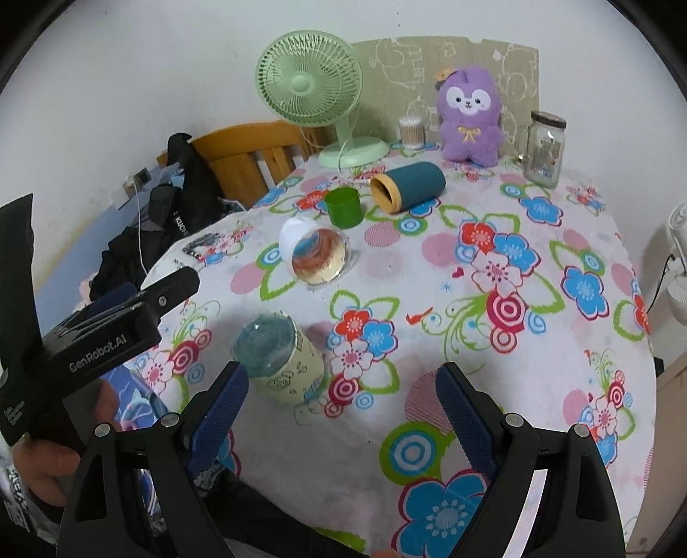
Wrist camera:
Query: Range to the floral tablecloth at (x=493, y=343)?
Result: The depth is 223 mm.
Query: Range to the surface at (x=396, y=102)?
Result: The depth is 510 mm.
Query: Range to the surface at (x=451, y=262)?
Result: The depth is 299 mm.
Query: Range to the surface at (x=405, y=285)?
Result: The depth is 293 mm.
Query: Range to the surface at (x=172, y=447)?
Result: The depth is 55 mm.
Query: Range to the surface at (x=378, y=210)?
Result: The depth is 400 mm.
